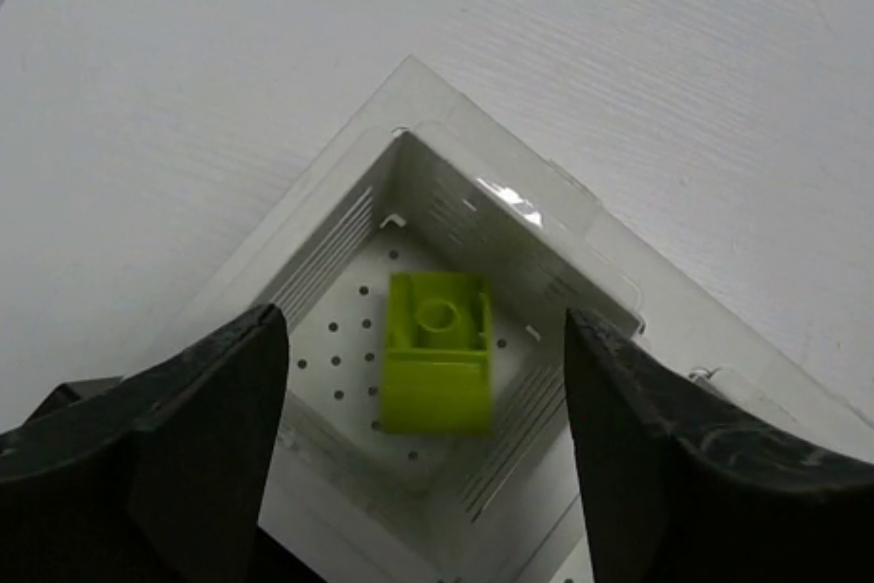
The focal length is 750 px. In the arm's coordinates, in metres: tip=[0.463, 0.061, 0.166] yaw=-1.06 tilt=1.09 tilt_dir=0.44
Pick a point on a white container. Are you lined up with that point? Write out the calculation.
White container: pixel (445, 536)
Going straight down, the gripper lands at: (400, 347)
Gap right in the image ~ 0.010 m
Gap up in the image ~ -0.049 m
Image right, in the arm's axes = (cos(yaw), sin(yaw)) = (cos(-1.06), sin(-1.06)) = (0.489, -0.872)
Image up, in the arm's axes = (-sin(yaw), cos(yaw)) = (0.872, 0.489)
Move = gap right * image right + gap up * image up = 0.010 * (0.489, -0.872) + (-0.049) * (0.872, 0.489) = (-0.038, -0.033) m
Target = tip + move = (0.463, 0.061) + (-0.038, -0.033) = (0.425, 0.028) m
Distance to move = sqrt((-0.038)**2 + (-0.033)**2) = 0.050 m
Lined up (within 0.02 m)? 0.050 >= 0.02, so no
